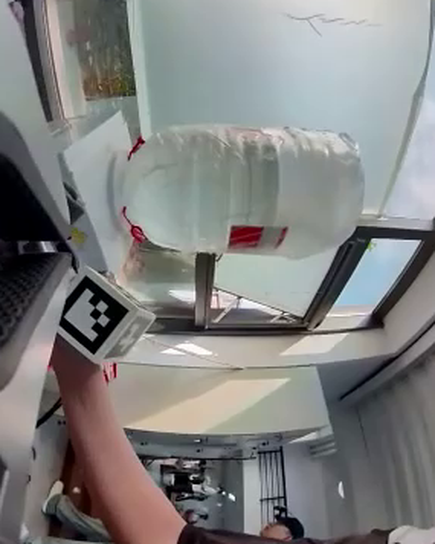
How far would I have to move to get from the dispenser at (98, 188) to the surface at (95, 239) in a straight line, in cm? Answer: Roughly 8 centimetres in a straight line.
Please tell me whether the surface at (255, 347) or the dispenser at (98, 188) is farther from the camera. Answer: I think the surface at (255, 347).
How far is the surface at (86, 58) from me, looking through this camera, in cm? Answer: Maybe 60 centimetres.
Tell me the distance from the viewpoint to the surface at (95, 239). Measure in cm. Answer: Approximately 34 centimetres.
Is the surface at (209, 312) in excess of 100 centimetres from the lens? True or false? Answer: true
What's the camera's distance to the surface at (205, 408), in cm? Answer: I'd say 131 centimetres.
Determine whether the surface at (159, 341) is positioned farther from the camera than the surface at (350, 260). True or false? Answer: true
